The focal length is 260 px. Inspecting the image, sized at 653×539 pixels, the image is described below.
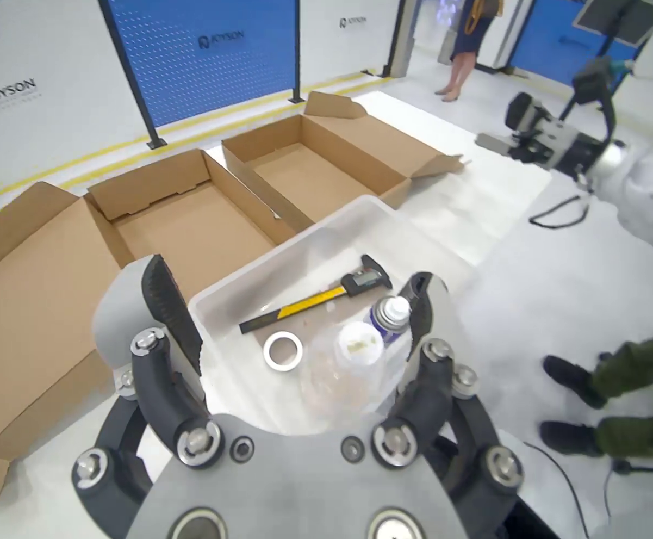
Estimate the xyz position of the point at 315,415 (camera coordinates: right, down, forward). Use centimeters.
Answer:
(-1.3, 17.0, 30.1)

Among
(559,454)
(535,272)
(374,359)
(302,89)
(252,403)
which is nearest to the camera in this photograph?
(374,359)

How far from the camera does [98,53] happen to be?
1.39m

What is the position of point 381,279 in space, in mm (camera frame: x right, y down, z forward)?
(83, 16, 405)

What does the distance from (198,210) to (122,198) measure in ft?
0.42

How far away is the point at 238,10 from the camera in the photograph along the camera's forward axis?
71.55 inches

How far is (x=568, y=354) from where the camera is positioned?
1.20 metres

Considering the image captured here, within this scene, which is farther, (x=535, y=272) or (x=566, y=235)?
(x=566, y=235)

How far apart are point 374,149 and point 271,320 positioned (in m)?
0.42

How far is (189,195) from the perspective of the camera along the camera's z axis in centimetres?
48.9

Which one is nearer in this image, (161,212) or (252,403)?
(252,403)

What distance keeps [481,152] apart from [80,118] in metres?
2.38

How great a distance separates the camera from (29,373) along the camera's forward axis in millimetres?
261

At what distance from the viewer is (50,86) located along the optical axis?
1.32 metres

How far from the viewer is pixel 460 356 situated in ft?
0.30

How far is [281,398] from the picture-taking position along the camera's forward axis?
1.007 ft

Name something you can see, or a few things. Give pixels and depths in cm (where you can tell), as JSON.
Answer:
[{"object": "spray can", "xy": [393, 310], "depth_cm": 26.9}, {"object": "clear bottle", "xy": [352, 357]}, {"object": "metal ring", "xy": [283, 351]}, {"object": "yellow-and-black caliper", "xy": [314, 300], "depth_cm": 37.5}]

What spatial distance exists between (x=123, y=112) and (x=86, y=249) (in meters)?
2.13
